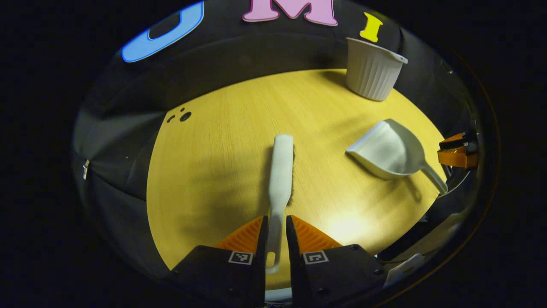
depth check: the yellow wooden table seen at <213, 180> vs the small white broom seen at <280, 171>, which is farther
A) the yellow wooden table
B) the small white broom
A

Straight-line distance, the yellow wooden table seen at <213, 180> to the dustpan seen at <384, 150>?
A) 29 inches
B) 60 inches
C) 124 inches
D) 14 inches
D

Quick one: the spot at <313, 68> nearer the lens than the dustpan seen at <384, 150>?
A) No
B) Yes
A

What is the Euclidean distance between the spot at <263, 54> and the small white broom seen at <280, 171>?
A) 4 inches
B) 7 inches
C) 2 inches
D) 15 inches
D

What's the depth to the spot at <180, 237>?
A) 7 inches
B) 15 inches
C) 3 inches
D) 2 inches
A

Is the spot at <263, 54> more remote from the camera than the spot at <334, 182>?
A) No
B) Yes
B

Between the spot at <177, 166> and the spot at <331, 179>, what's the distance?
A) 2 inches
B) 3 inches
C) 7 inches
D) 13 inches
D

Depth order question: does the spot at <177, 166> come after the spot at <331, 179> going away from the camera?
A) Yes
B) No
A

